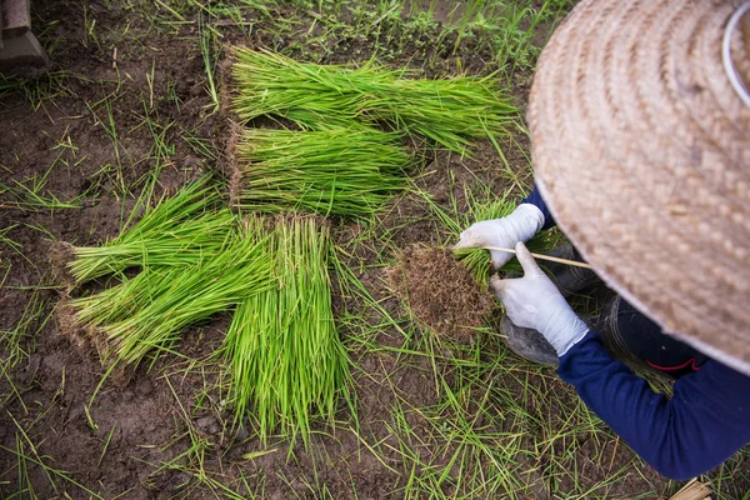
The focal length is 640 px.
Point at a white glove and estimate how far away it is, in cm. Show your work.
Pixel: (539, 304)
Endpoints: (495, 275), (573, 344)
Span in the image = sqrt((573 - 495)^2 + (344 - 275)^2) = 104 px
Physical span ≈ 14.7 cm
Distance = focal length * physical span / span in the image = 640 * 14.7 / 104 = 90.5 cm
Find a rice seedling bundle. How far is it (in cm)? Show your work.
Pixel: (370, 99)
Endpoints: (235, 81), (515, 116)
Span in the image = sqrt((515 - 235)^2 + (116 - 81)^2) = 282 px
Physical span ≈ 48.5 cm
Distance = focal length * physical span / span in the image = 640 * 48.5 / 282 = 110.1 cm
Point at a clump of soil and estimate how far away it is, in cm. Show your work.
Pixel: (440, 291)
Endpoints: (399, 255), (481, 325)
Span in the image = sqrt((481 - 399)^2 + (325 - 255)^2) = 108 px
Physical span ≈ 16.4 cm
Distance = focal length * physical span / span in the image = 640 * 16.4 / 108 = 97.2 cm
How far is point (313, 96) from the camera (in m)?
1.083
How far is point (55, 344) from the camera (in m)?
0.974
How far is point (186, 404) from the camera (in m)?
0.961
